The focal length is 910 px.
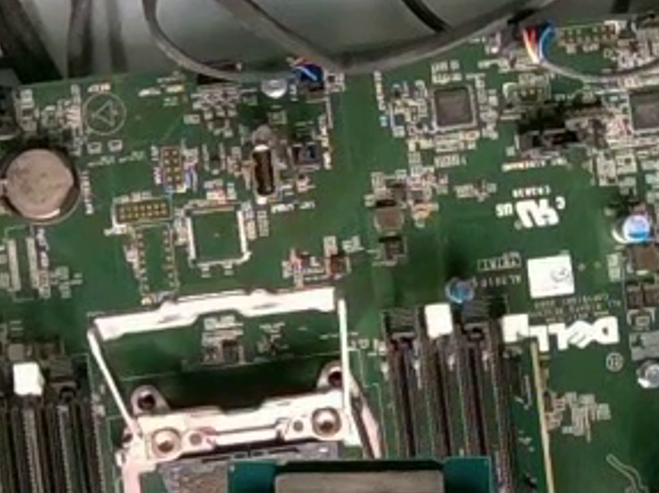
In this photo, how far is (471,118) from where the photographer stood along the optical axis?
27.0 cm

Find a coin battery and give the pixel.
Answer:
(42, 180)

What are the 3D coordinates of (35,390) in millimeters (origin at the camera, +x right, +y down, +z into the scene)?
(-81, 40, 249)

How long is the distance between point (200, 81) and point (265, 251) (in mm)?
53

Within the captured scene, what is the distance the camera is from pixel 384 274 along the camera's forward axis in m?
0.268

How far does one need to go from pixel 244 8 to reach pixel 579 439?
0.158 meters

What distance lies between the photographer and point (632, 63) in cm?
27.3

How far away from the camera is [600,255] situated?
271mm

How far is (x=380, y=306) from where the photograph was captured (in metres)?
0.268

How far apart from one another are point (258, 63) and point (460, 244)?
80 millimetres

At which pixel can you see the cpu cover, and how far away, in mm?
(223,310), 266 mm

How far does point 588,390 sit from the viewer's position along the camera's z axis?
27.0cm

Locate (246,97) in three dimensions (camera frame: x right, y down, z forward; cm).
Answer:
(-2.4, -4.4, 26.8)

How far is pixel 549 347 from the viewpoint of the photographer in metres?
0.270

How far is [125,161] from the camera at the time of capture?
26.6 cm

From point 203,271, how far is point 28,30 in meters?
0.092
